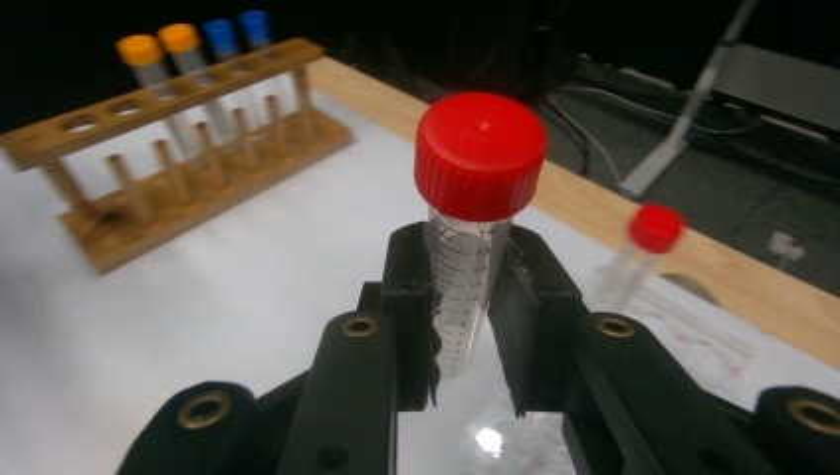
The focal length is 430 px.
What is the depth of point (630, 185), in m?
1.33
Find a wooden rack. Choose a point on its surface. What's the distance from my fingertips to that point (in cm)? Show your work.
Where the fingertips would meet: pixel (453, 270), depth ≈ 11.2 cm
Wooden rack: pixel (121, 222), depth ≈ 32.0 cm
Forward = object depth − fingertip depth = 32.0 − 11.2 = 20.8 cm
Right of the fingertips ≈ -23.2 cm
Down from the fingertips ≈ -2.0 cm
Straight-line distance = √(forward² + right² + down²) = √(20.8² + (-23.2)² + (-2.0)²) = 31.2 cm
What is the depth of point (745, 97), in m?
1.30
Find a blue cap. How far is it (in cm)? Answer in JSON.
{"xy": [254, 34], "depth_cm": 34.1}
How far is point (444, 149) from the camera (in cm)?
6.5
